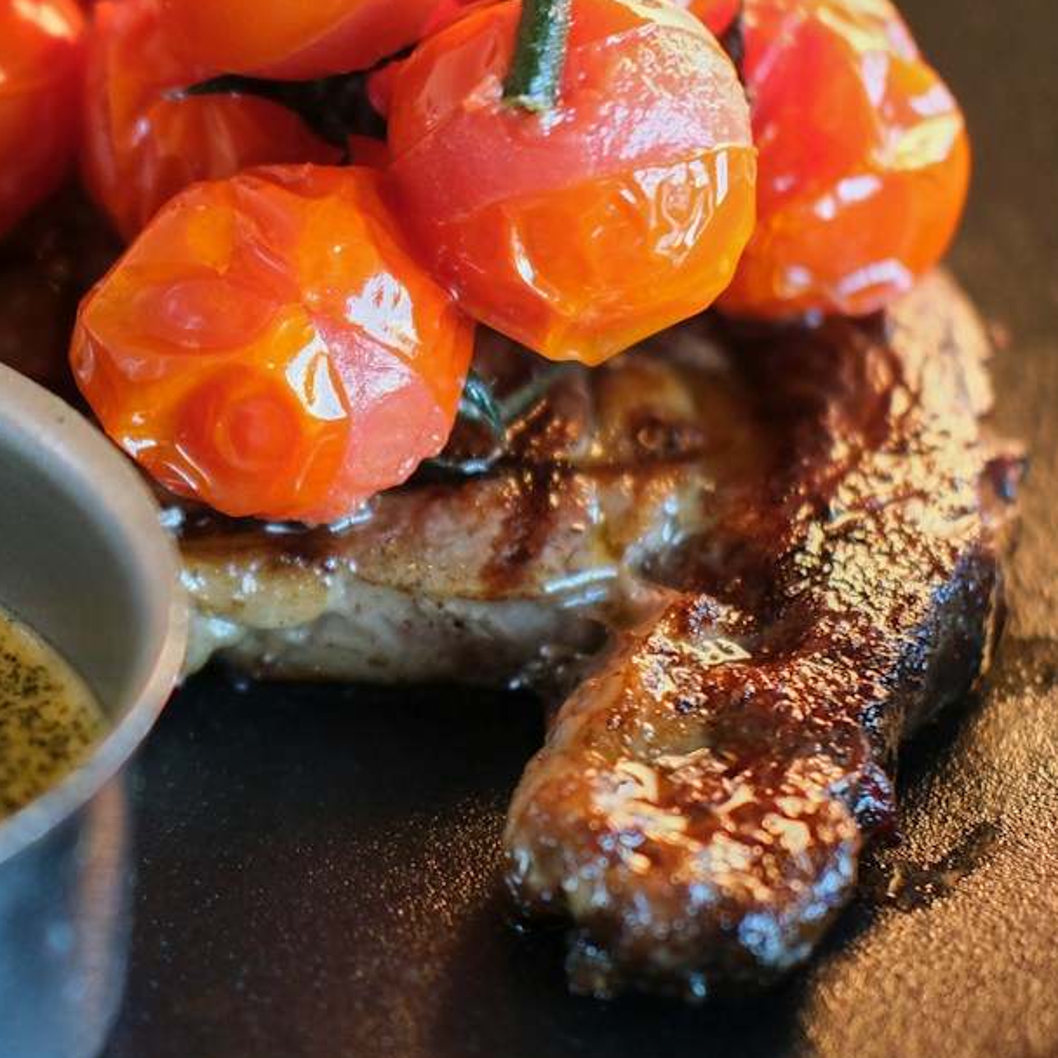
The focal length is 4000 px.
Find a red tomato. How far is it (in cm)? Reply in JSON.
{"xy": [275, 347], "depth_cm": 29.9}
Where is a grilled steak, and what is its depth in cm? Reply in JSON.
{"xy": [623, 597], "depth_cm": 32.4}
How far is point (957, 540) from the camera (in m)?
0.32
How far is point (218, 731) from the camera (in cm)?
32.6
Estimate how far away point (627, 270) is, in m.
0.30
